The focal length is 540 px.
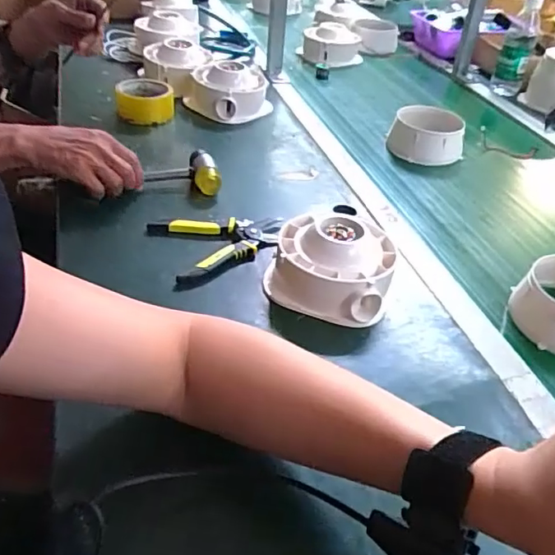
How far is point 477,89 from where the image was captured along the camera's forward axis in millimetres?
1182

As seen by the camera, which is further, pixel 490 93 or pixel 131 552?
pixel 490 93

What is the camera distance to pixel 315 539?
1.201 ft

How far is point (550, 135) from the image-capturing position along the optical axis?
1.018 m

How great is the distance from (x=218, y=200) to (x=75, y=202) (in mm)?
178

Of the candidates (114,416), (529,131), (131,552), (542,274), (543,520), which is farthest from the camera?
(529,131)

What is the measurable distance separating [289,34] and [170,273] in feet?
3.534

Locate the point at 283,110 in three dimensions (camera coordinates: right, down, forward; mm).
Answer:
(10, -294, 968)

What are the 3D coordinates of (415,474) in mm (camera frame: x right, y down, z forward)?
(79, 113, 307)

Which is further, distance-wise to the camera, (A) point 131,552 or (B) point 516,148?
(B) point 516,148

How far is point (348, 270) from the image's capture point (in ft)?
1.799

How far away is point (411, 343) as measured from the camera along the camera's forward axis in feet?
1.772

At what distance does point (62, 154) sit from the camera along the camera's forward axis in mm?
640

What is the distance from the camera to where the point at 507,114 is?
1.102 meters

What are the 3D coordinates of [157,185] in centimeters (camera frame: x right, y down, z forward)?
(-15.7, -12.0, 71.5)

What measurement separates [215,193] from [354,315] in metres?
0.284

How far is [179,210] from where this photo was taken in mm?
691

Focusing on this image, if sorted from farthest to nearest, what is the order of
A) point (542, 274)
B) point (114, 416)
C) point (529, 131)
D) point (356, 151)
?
point (529, 131) > point (356, 151) > point (542, 274) > point (114, 416)

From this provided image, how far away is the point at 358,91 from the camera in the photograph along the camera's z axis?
1.133m

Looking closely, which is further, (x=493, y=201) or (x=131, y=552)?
(x=493, y=201)

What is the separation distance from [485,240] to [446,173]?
0.183 m

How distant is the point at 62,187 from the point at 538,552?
2.040 ft

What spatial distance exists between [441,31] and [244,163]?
780 millimetres
